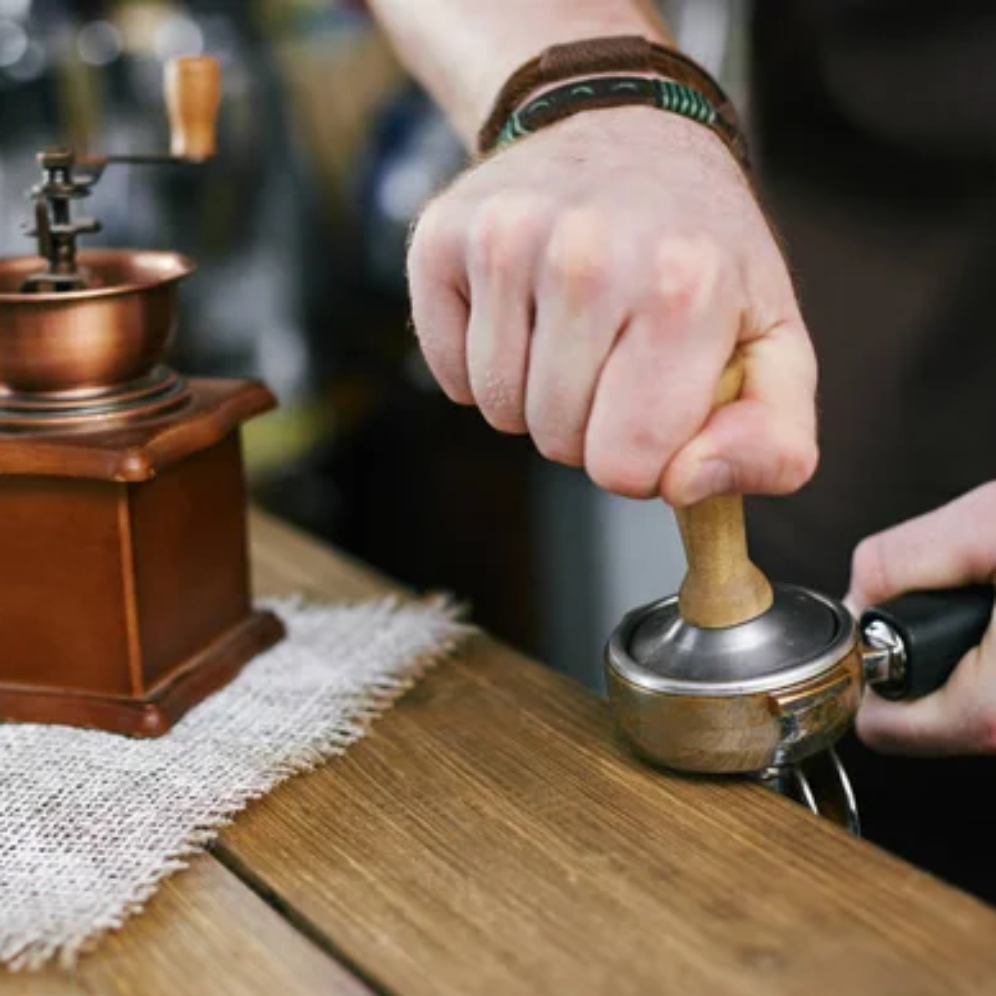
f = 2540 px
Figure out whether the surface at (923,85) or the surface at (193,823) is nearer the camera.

the surface at (193,823)

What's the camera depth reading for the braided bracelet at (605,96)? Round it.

71 centimeters

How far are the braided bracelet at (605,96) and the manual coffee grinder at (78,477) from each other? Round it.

18 centimeters

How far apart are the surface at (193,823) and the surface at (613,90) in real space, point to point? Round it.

23 centimeters

